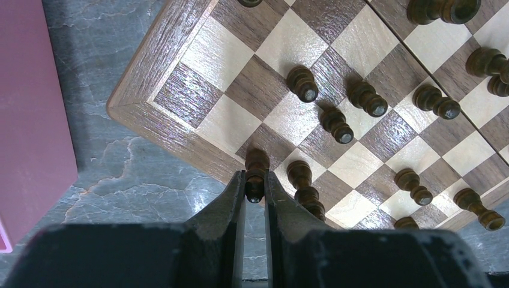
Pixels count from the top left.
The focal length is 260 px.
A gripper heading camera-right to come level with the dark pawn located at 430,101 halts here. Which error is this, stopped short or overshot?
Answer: stopped short
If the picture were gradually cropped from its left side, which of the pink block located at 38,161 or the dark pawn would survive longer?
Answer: the dark pawn
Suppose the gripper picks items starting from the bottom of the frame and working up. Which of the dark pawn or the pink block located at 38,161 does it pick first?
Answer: the pink block
